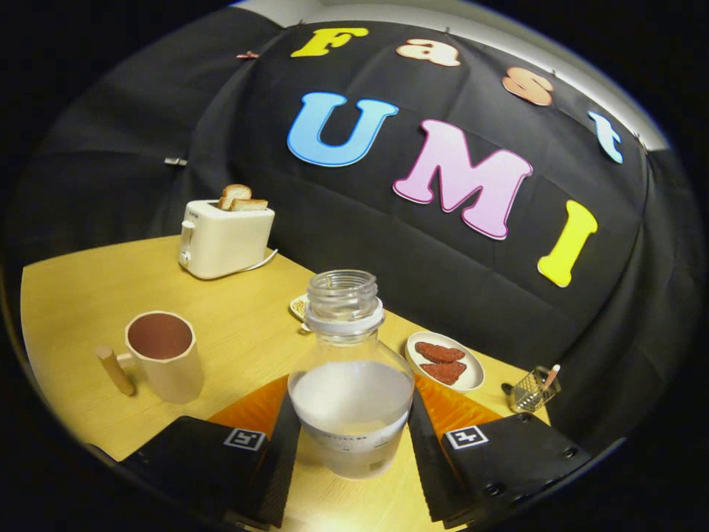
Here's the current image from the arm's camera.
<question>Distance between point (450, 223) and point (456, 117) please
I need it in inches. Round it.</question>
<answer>around 14 inches</answer>
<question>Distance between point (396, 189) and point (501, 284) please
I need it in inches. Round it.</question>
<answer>around 16 inches</answer>
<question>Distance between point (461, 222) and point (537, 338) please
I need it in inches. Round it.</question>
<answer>around 19 inches</answer>
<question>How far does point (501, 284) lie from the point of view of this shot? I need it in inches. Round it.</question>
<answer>around 23 inches</answer>
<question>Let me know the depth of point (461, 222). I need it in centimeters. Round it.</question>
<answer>around 58 centimeters</answer>
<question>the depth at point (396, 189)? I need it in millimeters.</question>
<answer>around 618 millimeters</answer>
